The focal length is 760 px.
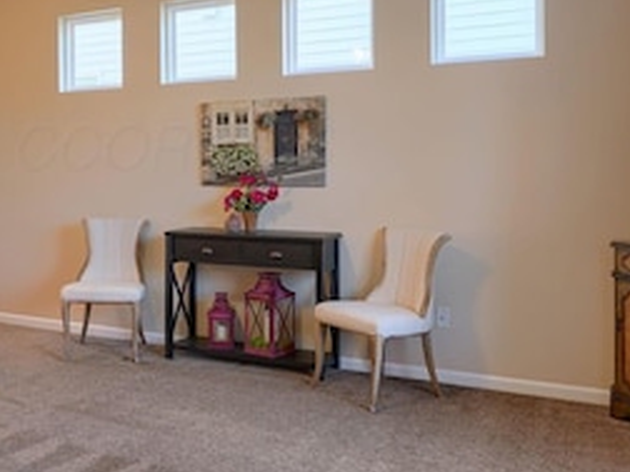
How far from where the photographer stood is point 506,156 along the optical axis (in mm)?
4344

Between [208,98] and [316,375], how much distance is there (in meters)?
1.91

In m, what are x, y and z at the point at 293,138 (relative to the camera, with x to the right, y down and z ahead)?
(-0.15, -0.62, 4.77)

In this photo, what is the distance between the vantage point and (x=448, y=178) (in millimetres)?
4460

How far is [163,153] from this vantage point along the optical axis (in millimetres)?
5132

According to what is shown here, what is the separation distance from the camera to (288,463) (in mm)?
3322

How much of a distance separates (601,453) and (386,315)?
1.07 m

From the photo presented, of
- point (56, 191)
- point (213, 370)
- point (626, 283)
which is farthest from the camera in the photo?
point (56, 191)

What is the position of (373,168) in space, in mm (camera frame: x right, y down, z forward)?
(324, -415, 4620)

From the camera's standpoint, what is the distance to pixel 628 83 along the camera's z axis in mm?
4096

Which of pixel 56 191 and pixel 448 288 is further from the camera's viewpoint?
pixel 56 191

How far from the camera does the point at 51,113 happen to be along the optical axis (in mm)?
5435

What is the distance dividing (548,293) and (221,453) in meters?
1.98

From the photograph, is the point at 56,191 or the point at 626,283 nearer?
the point at 626,283

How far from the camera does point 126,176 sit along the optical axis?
207 inches

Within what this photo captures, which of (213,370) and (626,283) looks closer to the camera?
(626,283)

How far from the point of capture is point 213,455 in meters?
3.34

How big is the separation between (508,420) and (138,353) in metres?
2.19

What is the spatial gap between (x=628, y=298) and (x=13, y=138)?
13.9 feet

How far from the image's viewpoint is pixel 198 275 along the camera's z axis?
5.07m

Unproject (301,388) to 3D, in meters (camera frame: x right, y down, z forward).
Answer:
(-0.11, 0.82, 4.35)

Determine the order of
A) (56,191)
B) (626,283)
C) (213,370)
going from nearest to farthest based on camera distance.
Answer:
(626,283) < (213,370) < (56,191)

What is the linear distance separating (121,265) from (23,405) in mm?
1452
